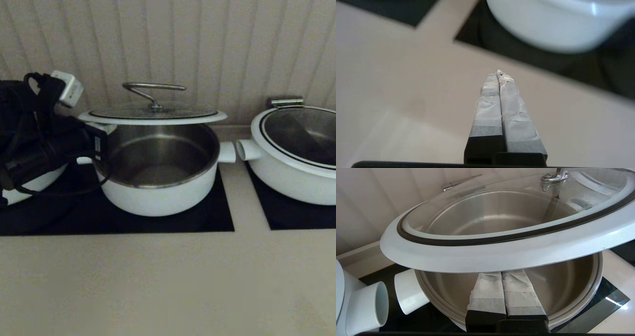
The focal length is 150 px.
Question: How far is pixel (x=369, y=297) from me, looking through this camera? Round it.
Answer: Depth: 23 cm.

Question: please estimate depth for pixel (x=632, y=268)
Round it.
Answer: 35 cm.

Question: How far is pixel (x=369, y=297) to pixel (x=588, y=269)? Round it.
Answer: About 34 cm apart.

Question: what is distance between pixel (x=384, y=308) and pixel (x=340, y=304)
Round it.
Answer: Around 6 cm, point to point.

Question: distance camera pixel (x=384, y=308)
Round it.
Answer: Depth: 25 cm.

